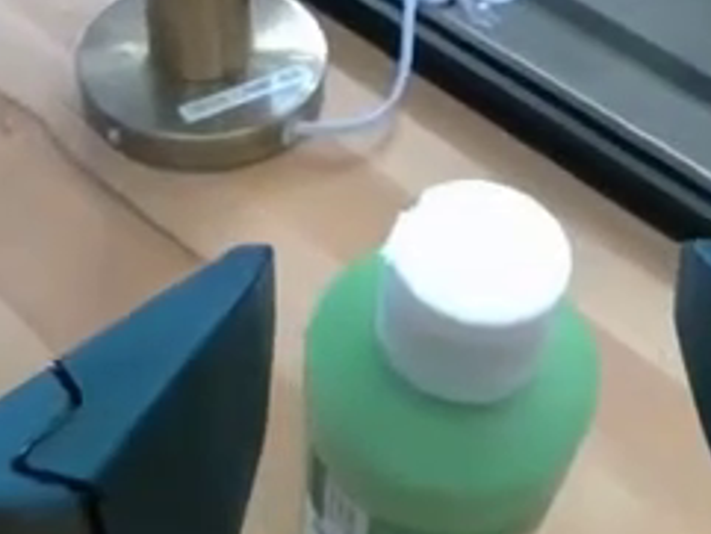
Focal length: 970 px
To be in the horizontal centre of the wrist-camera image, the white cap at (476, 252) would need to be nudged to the left.
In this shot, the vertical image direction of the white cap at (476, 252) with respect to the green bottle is up.
